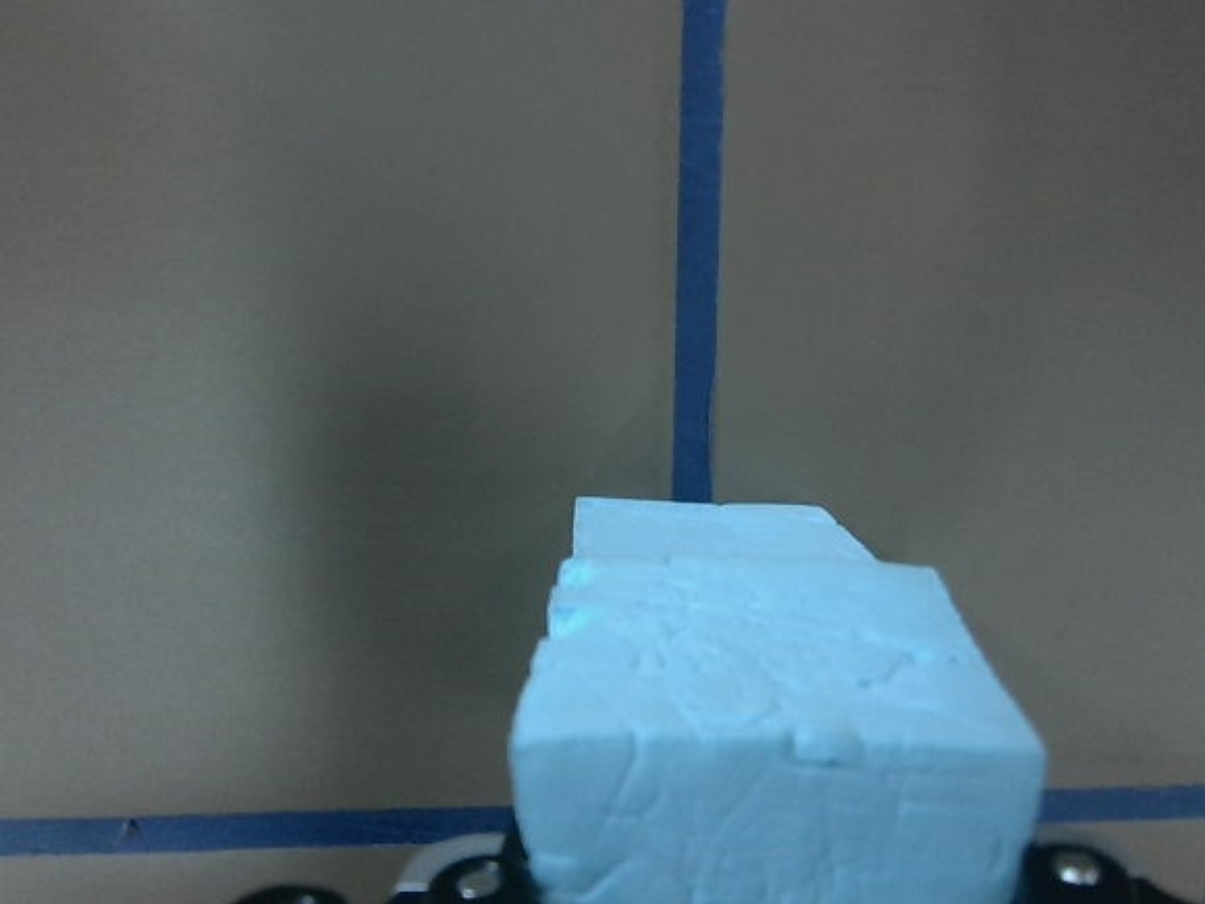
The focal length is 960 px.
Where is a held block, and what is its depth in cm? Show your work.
Position in the image: (778, 740)
Opposite edges: (516, 712), (1021, 712)
Size in pixels = 1021 − 516 = 505 px
Real size ≈ 6.1 cm
Depth = focal length × real size ÷ size in pixels = 960 × 6.1 ÷ 505 = 11.6 cm
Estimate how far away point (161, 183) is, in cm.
21.8
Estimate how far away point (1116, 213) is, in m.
0.232
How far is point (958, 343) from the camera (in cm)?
23.5
